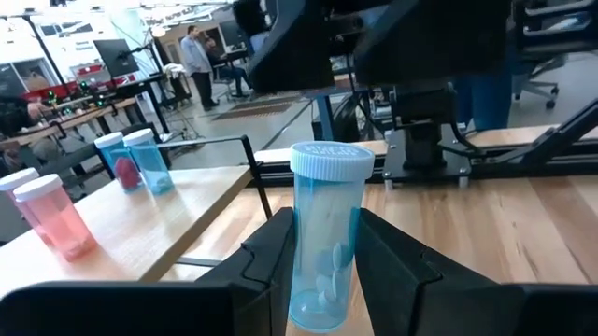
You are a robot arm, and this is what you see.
<question>is the pink bottle at [40, 194] left or right of the white ribbed cap at [333, 161] in this picture?</question>
<answer>Left.</answer>
<question>The blue bottle at [140, 144] is fixed in place; which horizontal direction should the pink bottle at [40, 194] be shifted to reach it?</question>
<answer>Right.</answer>
<question>Compared with the blue bottle at [140, 144], is the white ribbed cap at [333, 161] farther from the camera or closer to it?</question>
<answer>Closer.</answer>
<question>Can you confirm whether the blue bottle at [140, 144] is narrower than 40 mm? True or false?</question>
<answer>True.</answer>
<question>depth check: moving the pink bottle at [40, 194] to the white ribbed cap at [333, 161], does it go closer to the camera or farther from it?</question>
<answer>Closer.</answer>
